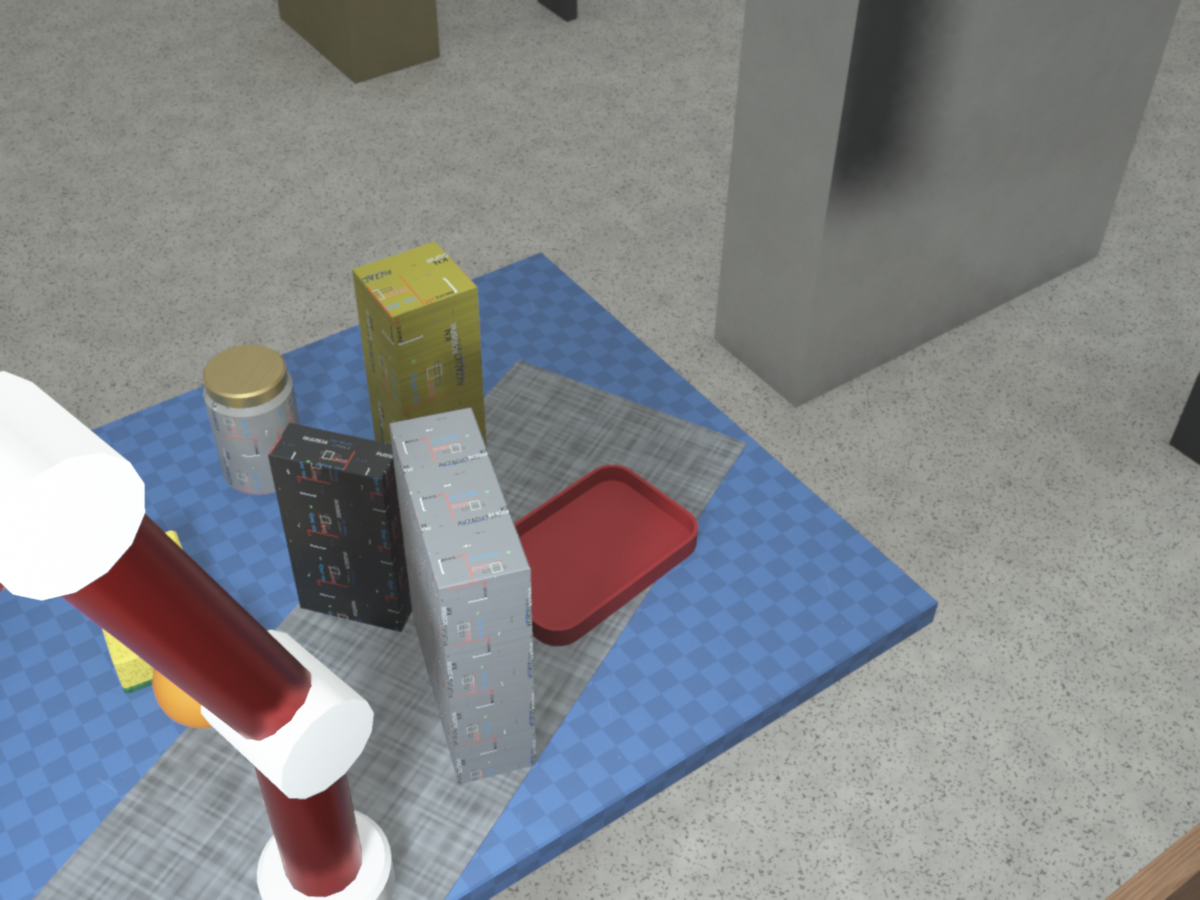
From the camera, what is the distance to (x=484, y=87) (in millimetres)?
3197

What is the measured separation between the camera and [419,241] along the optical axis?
2.75 m

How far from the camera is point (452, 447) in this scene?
0.91m

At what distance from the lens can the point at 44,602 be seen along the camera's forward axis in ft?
3.55

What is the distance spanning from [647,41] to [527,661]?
273.5cm

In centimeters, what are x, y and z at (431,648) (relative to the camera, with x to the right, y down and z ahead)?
(-11.8, 13.9, 95.7)

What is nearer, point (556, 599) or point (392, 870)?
point (392, 870)

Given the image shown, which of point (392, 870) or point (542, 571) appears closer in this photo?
point (392, 870)

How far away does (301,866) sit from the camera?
841mm

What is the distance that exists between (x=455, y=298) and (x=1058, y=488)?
1510 mm

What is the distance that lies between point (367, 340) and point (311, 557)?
0.19 metres

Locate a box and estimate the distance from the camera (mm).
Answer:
(342, 525), 994 mm

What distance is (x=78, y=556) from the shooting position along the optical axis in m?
0.54

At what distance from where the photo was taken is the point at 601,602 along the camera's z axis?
106.5cm

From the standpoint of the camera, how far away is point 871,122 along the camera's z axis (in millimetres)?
2053

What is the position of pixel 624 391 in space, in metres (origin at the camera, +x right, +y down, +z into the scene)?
(0.023, -0.055, 1.276)

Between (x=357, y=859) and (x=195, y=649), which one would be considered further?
(x=357, y=859)

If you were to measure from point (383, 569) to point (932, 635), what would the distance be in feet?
4.05
